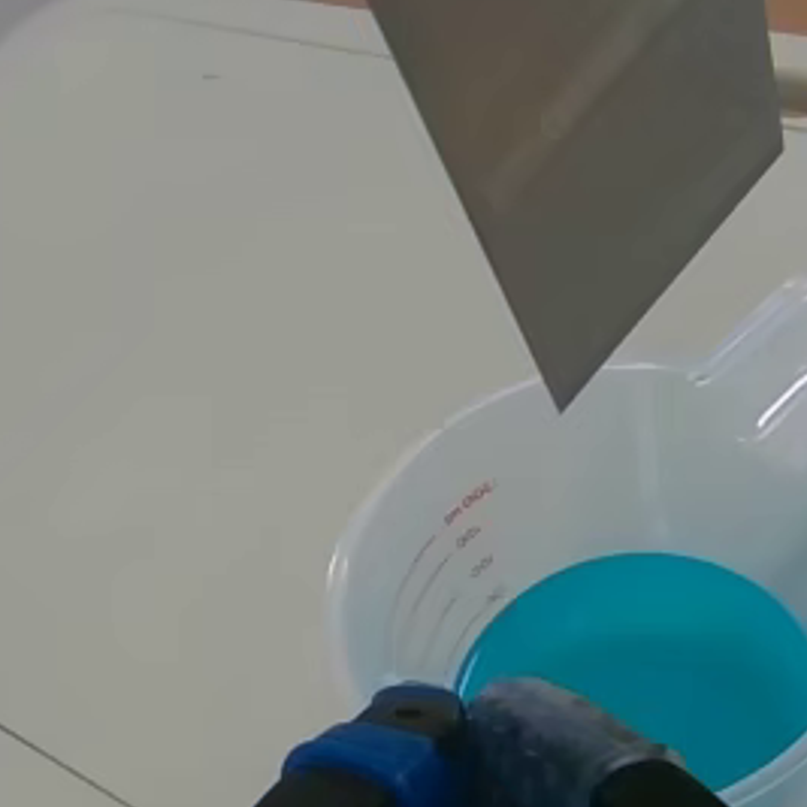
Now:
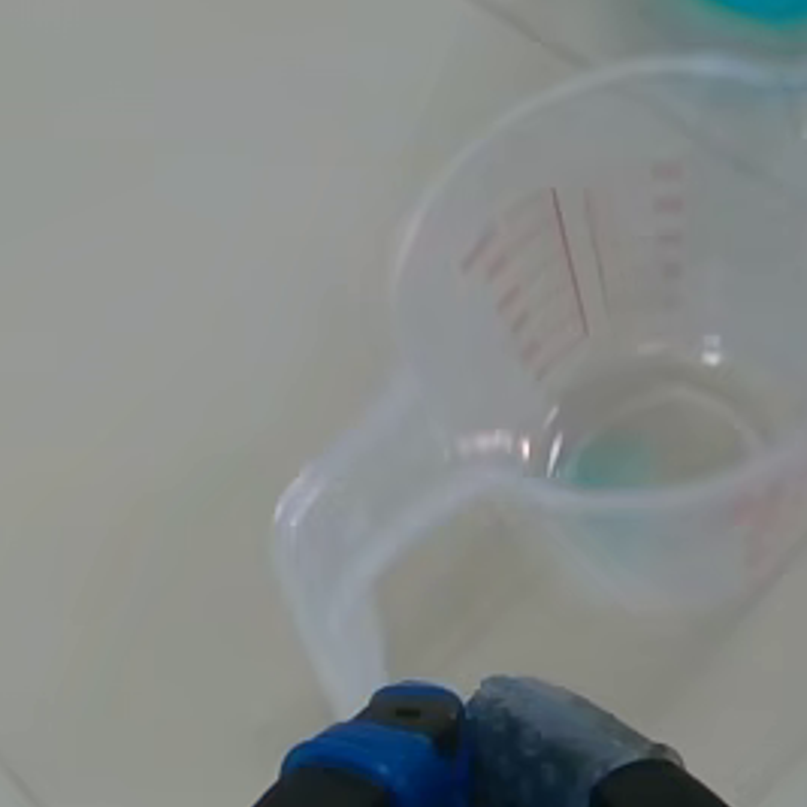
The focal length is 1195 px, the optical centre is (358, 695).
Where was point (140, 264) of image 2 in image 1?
out of view
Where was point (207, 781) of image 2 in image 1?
out of view
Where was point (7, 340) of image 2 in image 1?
out of view
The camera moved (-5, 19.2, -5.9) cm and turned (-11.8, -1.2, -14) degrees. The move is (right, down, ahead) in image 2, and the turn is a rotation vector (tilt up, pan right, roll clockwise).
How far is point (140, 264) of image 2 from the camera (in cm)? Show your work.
Match in image 1: out of view, so can't triangulate
Depth by eye ≈ 34.7 cm
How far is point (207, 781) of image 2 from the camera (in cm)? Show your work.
Match in image 1: out of view, so can't triangulate
Depth by eye ≈ 29.3 cm
